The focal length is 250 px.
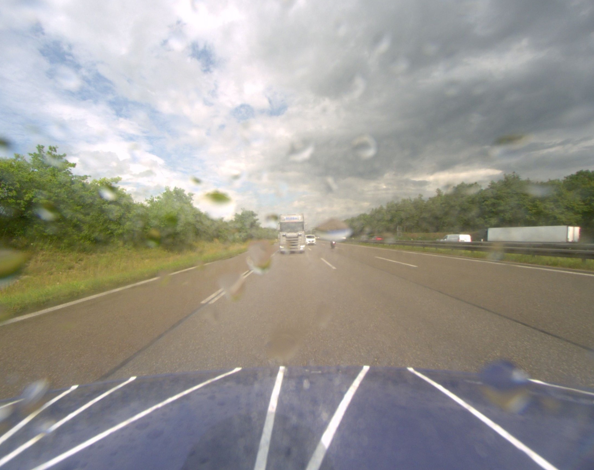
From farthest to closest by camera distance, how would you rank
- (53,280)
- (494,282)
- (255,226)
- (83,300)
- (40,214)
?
(255,226), (40,214), (53,280), (494,282), (83,300)

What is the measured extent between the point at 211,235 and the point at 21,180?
26.5 meters

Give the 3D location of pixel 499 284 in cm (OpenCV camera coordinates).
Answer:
(632, 155, 816)

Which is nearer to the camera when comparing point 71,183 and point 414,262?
point 414,262

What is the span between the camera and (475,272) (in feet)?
35.0

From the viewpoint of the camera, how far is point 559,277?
9.13 meters

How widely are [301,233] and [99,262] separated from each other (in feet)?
51.9

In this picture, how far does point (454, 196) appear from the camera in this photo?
72.0 metres

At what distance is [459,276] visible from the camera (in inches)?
376

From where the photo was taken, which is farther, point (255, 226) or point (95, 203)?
point (255, 226)

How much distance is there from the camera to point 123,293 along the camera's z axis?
298 inches

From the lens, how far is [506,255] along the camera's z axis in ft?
43.9

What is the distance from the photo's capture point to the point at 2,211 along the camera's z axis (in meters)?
13.5

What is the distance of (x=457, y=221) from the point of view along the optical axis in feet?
231

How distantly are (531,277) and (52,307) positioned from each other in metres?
14.9

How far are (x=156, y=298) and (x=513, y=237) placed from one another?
222ft

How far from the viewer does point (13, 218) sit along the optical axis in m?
12.1

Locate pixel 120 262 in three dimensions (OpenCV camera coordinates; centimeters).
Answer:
(-1190, 188, 1597)

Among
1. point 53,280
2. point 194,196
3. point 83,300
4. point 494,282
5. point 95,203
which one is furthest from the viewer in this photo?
point 194,196

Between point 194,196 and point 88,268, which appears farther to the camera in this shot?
point 194,196

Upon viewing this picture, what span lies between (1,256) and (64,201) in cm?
496

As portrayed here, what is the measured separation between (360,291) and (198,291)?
5093 millimetres

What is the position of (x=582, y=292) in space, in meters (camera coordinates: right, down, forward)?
(7.37, 1.50, 6.88)
